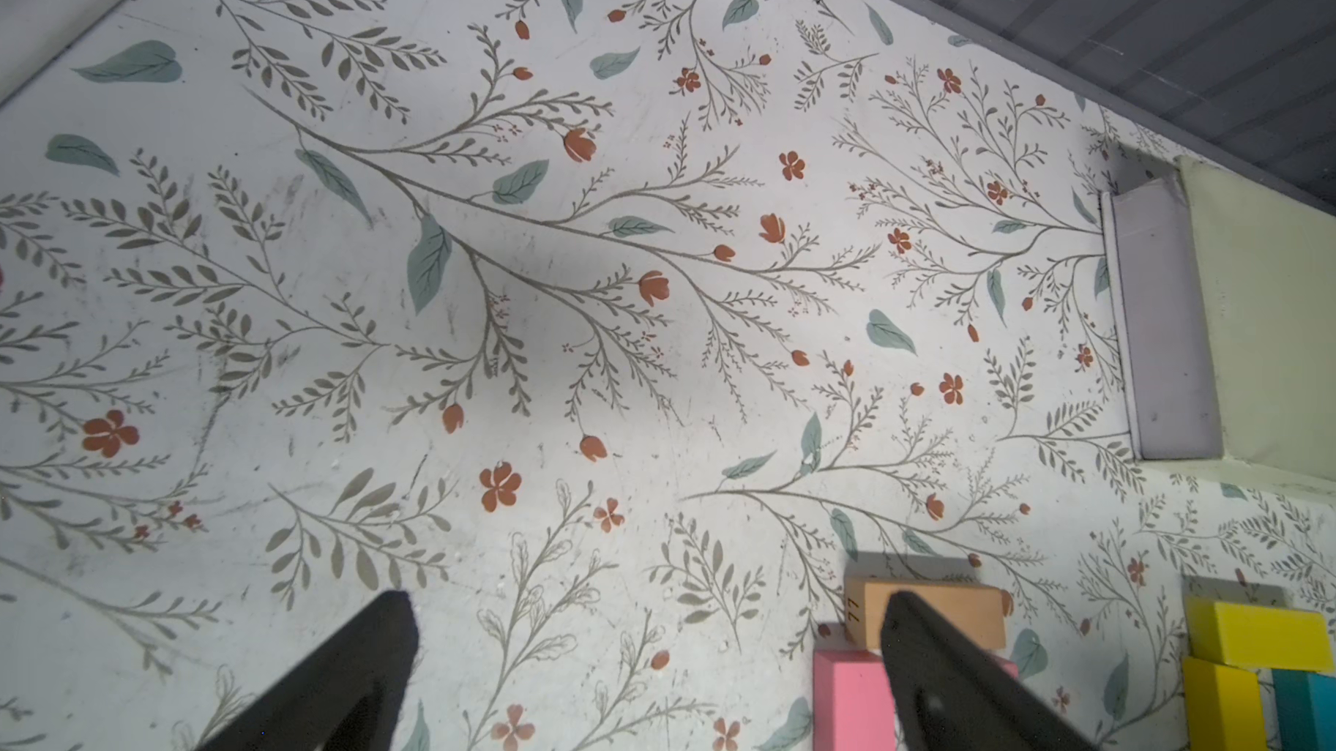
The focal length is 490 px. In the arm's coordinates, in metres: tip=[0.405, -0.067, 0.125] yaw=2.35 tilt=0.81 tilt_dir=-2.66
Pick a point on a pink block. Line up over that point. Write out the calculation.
Pink block: pixel (853, 704)
Going straight down, the gripper lands at: (567, 553)
Error right in the picture ≈ 0.114 m
Error up in the picture ≈ -0.055 m
Picture right, in the arm's axes = (cos(yaw), sin(yaw)) = (cos(2.35), sin(2.35)) = (-0.703, 0.711)
Picture up, in the arm's axes = (-sin(yaw), cos(yaw)) = (-0.711, -0.703)
Move = error right × picture right + error up × picture up = 0.114 × (-0.703, 0.711) + (-0.055) × (-0.711, -0.703) = (-0.041, 0.120) m
Goal = tip + move = (0.405, -0.067) + (-0.041, 0.120) = (0.364, 0.053) m
Distance to move = √((-0.041)² + 0.120²) = 0.127 m
Lined up to begin with (within 0.02 m)? 0.127 ≥ 0.02, so no
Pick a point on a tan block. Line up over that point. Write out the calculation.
Tan block: pixel (971, 603)
Going straight down, the gripper lands at: (567, 553)
Error right in the picture ≈ 0.180 m
Error up in the picture ≈ -0.024 m
Picture right, in the arm's axes = (cos(yaw), sin(yaw)) = (cos(2.35), sin(2.35)) = (-0.703, 0.711)
Picture up, in the arm's axes = (-sin(yaw), cos(yaw)) = (-0.711, -0.703)
Move = error right × picture right + error up × picture up = 0.180 × (-0.703, 0.711) + (-0.024) × (-0.711, -0.703) = (-0.109, 0.145) m
Goal = tip + move = (0.405, -0.067) + (-0.109, 0.145) = (0.296, 0.078) m
Distance to move = √((-0.109)² + 0.145²) = 0.181 m
Lined up to begin with (within 0.02 m)? 0.181 ≥ 0.02, so no
